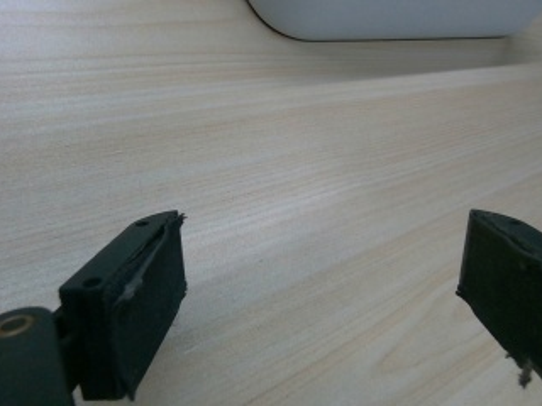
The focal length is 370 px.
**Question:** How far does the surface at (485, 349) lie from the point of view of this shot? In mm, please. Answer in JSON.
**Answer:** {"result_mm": 155}

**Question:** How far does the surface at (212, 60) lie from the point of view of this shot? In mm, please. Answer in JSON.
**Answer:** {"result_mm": 185}

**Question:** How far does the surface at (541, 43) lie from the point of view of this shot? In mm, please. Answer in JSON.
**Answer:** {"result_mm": 370}

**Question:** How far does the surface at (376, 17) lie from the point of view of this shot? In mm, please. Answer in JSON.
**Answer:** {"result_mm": 219}

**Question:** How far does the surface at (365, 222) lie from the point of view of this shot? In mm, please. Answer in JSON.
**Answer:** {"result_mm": 167}

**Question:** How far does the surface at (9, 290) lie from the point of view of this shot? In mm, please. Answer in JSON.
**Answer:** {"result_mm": 109}

